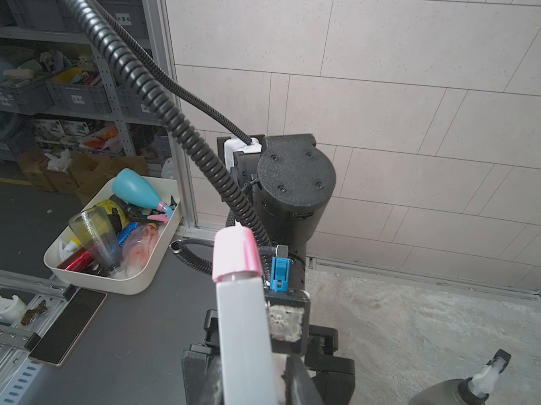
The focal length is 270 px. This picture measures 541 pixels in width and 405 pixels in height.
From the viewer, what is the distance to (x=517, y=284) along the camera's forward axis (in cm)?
79.5

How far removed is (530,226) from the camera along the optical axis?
679mm

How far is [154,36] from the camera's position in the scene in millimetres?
521

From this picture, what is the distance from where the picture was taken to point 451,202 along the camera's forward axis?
675 mm

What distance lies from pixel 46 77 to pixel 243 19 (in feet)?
7.073

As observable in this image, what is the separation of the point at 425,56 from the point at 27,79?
8.101 feet

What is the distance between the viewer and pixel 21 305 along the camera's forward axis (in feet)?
1.923

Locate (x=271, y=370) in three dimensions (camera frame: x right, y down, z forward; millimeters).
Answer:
(0, 42, 70)

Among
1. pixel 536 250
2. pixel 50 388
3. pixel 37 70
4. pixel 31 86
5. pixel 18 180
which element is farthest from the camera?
pixel 18 180

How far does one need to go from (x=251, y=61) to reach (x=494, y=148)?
0.524 meters

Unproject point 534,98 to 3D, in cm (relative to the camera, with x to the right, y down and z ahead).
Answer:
(47.4, -17.5, 52.4)

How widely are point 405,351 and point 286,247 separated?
60.0 cm

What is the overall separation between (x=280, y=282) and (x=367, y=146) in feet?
1.777

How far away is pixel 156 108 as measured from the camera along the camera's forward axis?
115 mm

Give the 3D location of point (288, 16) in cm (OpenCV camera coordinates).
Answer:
(3.0, -30.9, 49.8)

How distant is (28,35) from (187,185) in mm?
1787

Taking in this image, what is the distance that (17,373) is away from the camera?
49.7 centimetres

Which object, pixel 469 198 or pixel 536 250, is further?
pixel 536 250

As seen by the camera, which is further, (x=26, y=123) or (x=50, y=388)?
(x=26, y=123)

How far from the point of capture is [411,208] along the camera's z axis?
27.60 inches

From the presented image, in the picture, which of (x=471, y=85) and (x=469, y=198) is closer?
(x=471, y=85)

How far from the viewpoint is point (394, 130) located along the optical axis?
0.592m

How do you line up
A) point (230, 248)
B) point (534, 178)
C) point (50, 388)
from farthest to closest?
point (534, 178)
point (50, 388)
point (230, 248)
